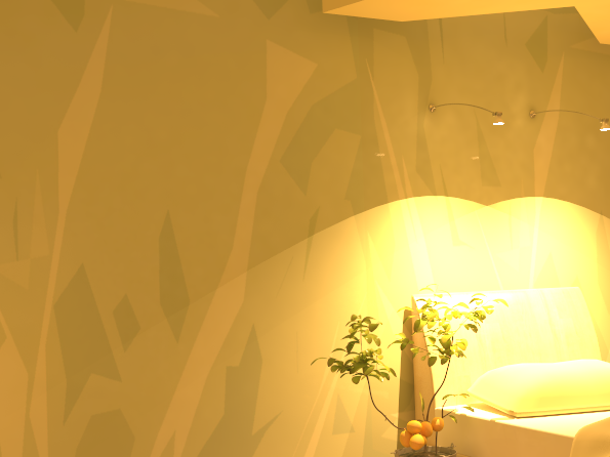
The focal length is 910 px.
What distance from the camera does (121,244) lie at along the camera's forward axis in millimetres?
3718

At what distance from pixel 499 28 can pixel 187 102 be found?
174cm

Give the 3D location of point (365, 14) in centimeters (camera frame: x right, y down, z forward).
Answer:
(27, -95, 407)

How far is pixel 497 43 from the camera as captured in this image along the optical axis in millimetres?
4621

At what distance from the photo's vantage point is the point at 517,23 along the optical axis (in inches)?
184

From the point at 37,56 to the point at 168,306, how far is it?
1131 mm

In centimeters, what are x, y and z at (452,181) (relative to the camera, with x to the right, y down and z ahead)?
(72, -23, 445)

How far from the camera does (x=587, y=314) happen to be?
15.2 ft

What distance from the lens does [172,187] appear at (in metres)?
3.83

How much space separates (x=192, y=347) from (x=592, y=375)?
173 cm

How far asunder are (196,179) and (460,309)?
1.41 meters

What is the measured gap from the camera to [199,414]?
3.82 meters

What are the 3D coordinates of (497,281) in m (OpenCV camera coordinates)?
(0.96, 0.26, 4.54)

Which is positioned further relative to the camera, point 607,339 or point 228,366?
point 607,339

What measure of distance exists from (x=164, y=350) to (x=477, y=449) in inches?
54.0

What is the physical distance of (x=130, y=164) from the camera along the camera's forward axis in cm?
376

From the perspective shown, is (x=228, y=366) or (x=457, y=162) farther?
(x=457, y=162)

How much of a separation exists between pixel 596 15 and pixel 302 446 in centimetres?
238

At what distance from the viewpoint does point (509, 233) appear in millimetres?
4584

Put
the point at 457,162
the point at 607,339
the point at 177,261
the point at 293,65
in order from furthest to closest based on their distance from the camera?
the point at 607,339
the point at 457,162
the point at 293,65
the point at 177,261

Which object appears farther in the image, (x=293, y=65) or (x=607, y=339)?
(x=607, y=339)

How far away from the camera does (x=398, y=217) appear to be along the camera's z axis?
4301 millimetres

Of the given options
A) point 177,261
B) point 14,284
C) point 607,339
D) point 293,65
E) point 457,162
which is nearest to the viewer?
point 14,284
